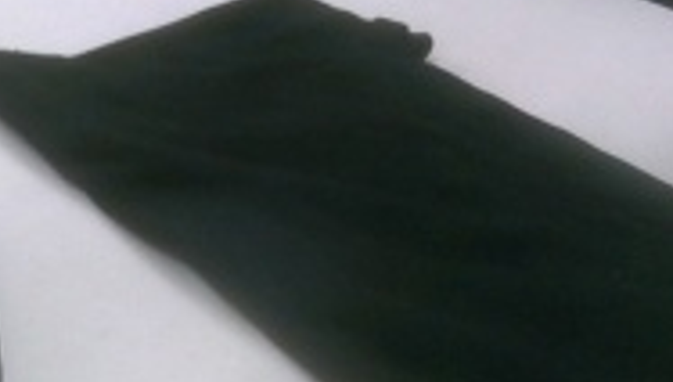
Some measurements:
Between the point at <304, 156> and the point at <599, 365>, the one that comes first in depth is the point at <599, 365>.
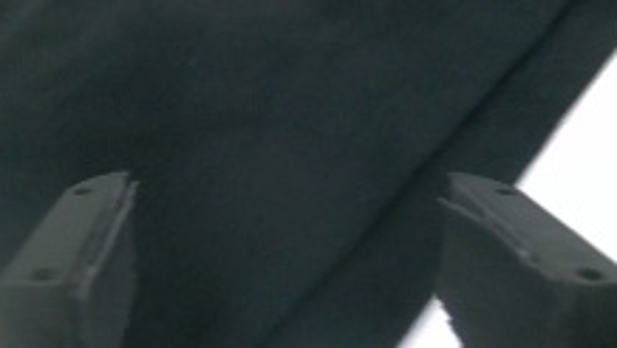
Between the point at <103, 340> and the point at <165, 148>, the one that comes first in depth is the point at <103, 340>.
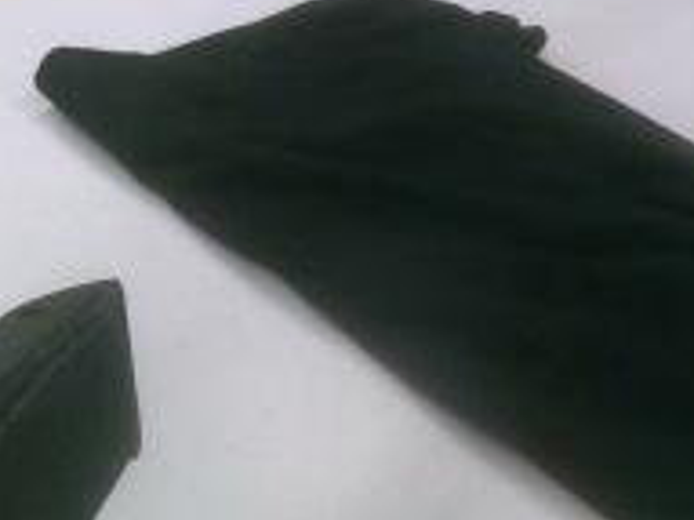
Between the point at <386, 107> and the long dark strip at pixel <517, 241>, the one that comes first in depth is the long dark strip at pixel <517, 241>.
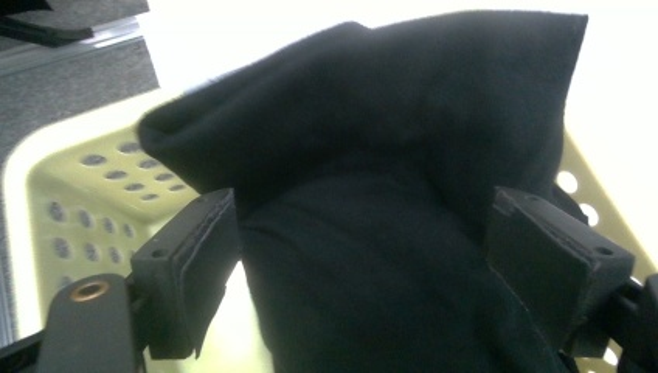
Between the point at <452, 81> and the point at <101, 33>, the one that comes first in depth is the point at <452, 81>.
